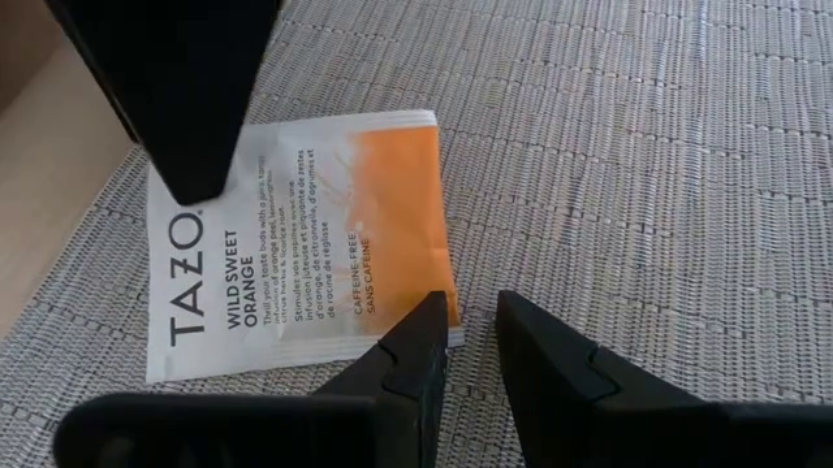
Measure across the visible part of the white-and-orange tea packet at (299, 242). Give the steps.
Real size ~ 7.5 cm
Edges: (150, 260), (445, 225)
Size in pixels = sqrt((445 - 150)**2 + (260 - 225)**2) = 297 px
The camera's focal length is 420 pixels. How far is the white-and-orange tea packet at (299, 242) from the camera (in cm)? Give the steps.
Depth = focal length * real size / size in pixels = 420 * 7.5 / 297 = 10.6 cm
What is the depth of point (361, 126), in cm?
11.0
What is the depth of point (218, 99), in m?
0.086
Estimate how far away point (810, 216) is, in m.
0.107
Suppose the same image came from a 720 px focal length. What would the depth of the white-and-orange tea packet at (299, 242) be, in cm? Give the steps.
Depth = focal length * real size / size in pixels = 720 * 7.5 / 297 = 18.2 cm
